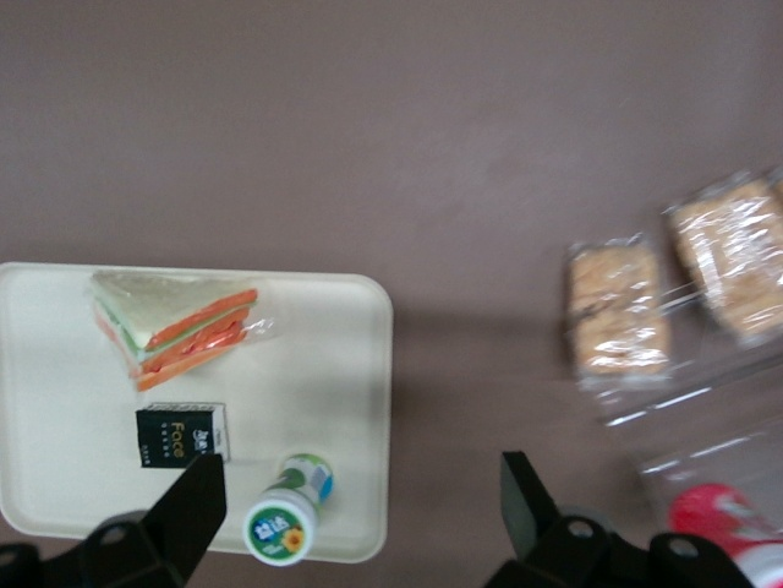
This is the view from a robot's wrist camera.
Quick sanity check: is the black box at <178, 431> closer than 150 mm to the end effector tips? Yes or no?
No
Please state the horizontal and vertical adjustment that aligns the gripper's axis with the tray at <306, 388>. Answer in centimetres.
7.4 left / 6.7 down
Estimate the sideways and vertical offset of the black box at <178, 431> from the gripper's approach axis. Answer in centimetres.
18.4 left / 10.0 down
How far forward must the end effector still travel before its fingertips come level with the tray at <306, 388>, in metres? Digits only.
0.268
